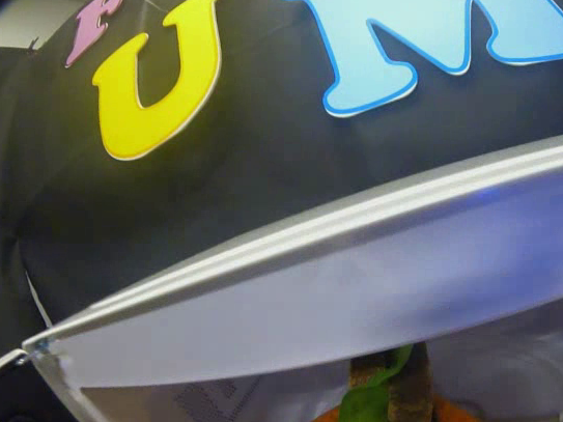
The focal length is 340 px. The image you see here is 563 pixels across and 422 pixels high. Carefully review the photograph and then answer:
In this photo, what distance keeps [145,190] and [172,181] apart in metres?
0.057

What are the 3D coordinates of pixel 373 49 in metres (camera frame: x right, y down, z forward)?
(0.087, -0.221, 0.348)

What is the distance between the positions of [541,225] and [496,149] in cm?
31.8

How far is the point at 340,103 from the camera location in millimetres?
370

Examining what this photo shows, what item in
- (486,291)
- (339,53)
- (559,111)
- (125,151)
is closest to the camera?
(486,291)

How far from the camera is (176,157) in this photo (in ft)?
1.527

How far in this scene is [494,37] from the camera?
11.35 inches

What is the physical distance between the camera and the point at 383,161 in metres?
0.357

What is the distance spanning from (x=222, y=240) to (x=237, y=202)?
2.42 inches

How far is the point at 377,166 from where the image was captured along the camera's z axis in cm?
36.1

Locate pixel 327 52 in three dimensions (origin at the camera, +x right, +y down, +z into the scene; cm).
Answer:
(3.7, -22.2, 37.2)

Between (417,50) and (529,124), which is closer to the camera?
(529,124)

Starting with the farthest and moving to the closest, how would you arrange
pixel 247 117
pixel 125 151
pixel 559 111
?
pixel 125 151, pixel 247 117, pixel 559 111

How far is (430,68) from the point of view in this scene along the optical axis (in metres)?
0.324

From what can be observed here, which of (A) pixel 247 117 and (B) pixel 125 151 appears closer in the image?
(A) pixel 247 117

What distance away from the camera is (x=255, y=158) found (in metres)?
0.419

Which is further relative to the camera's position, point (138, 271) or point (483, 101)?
point (138, 271)

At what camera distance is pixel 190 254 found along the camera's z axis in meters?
0.476

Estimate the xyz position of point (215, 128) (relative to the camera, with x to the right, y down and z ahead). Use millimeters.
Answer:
(-94, -126, 438)

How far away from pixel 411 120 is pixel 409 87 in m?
0.045

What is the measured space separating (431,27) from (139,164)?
0.444m

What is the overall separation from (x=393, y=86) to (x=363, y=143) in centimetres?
8.3

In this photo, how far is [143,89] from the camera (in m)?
0.489
